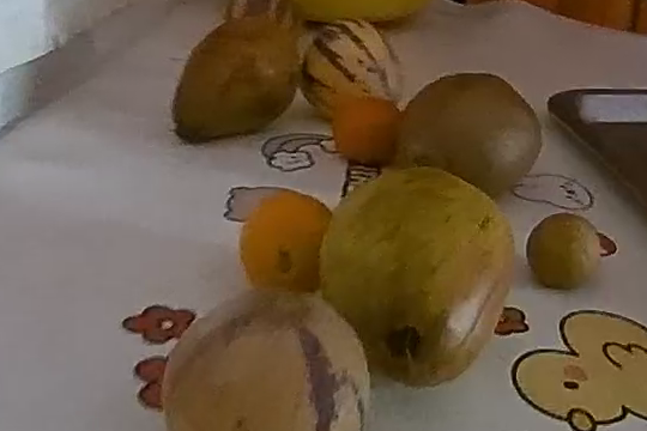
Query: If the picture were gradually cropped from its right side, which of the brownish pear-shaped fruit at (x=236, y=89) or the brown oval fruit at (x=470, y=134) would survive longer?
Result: The brownish pear-shaped fruit
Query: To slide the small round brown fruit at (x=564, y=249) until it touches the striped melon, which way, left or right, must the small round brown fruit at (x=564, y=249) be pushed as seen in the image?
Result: Left
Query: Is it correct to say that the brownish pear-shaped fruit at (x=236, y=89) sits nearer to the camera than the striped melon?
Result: No
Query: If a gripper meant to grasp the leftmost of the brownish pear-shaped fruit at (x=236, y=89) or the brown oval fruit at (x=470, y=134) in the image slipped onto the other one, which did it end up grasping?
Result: The brown oval fruit
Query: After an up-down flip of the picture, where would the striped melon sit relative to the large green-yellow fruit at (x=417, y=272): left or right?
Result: Left
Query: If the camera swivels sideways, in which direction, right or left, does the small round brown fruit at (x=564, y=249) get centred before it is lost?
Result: Right
